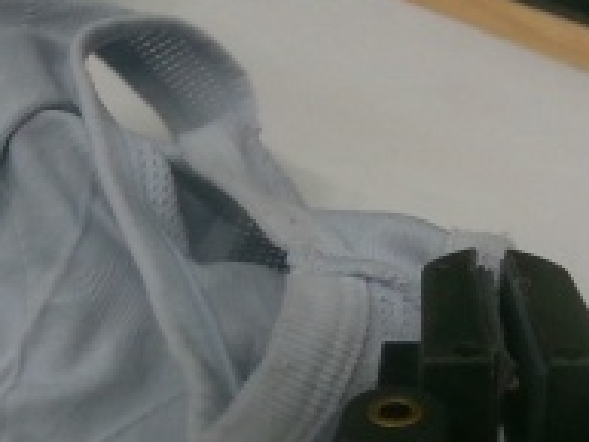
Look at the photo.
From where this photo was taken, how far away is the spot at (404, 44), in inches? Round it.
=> 17in
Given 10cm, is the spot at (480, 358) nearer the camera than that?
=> yes
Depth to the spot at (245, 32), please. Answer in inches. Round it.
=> 17in
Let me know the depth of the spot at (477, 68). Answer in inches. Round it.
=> 16in
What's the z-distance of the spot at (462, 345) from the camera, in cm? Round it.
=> 8cm
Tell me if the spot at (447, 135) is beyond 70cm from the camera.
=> no
